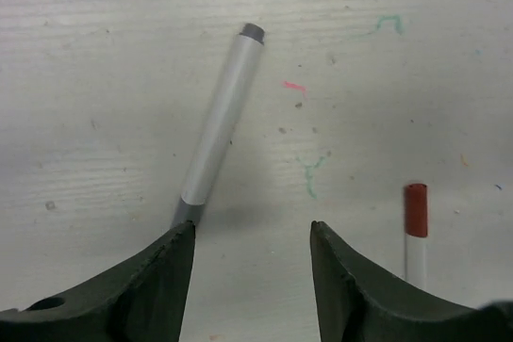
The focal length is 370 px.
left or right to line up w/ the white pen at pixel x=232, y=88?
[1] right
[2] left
[2] left
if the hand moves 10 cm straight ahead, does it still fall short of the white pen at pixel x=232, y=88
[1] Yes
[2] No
[2] No
